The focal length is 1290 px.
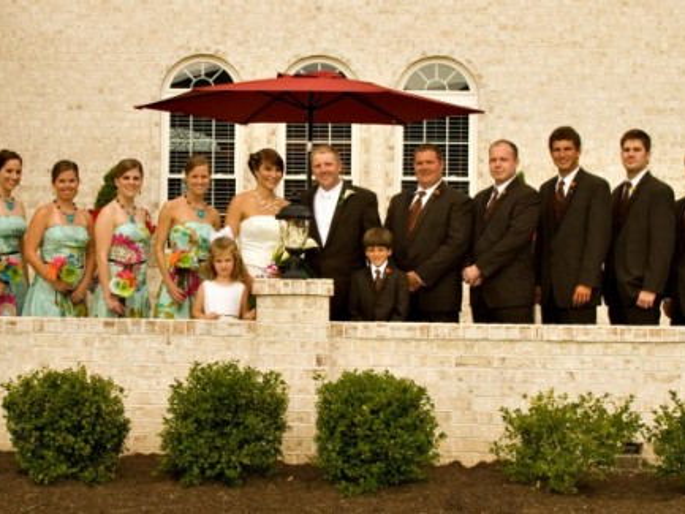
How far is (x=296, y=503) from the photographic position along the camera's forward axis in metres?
7.93

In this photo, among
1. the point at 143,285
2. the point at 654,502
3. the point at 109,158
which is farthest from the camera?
the point at 109,158

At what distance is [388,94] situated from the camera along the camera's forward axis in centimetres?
1096

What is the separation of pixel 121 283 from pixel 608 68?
10042 millimetres

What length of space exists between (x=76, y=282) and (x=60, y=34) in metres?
8.49

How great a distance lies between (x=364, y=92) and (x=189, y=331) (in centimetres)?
275

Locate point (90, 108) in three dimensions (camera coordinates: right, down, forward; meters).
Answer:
(-3.44, -2.04, 17.58)

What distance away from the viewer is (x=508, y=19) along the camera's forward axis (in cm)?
1783

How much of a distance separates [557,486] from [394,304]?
6.15 ft

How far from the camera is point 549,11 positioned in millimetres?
17820

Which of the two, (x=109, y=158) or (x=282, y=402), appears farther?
(x=109, y=158)

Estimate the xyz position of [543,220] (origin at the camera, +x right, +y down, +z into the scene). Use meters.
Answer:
(1.50, -0.27, 9.76)

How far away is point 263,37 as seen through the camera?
17.8 metres

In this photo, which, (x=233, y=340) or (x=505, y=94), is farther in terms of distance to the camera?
(x=505, y=94)

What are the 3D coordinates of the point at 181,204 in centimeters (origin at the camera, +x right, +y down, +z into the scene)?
(-126, -41, 1009)

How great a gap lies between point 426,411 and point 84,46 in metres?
10.8

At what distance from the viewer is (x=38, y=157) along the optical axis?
57.5ft

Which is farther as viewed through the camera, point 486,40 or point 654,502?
point 486,40

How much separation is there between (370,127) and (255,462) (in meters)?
10.2

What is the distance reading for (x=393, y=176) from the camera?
1796cm

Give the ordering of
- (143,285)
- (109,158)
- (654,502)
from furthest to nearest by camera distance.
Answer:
1. (109,158)
2. (143,285)
3. (654,502)

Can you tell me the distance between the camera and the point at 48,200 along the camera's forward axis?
1769 centimetres

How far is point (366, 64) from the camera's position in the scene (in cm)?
1785
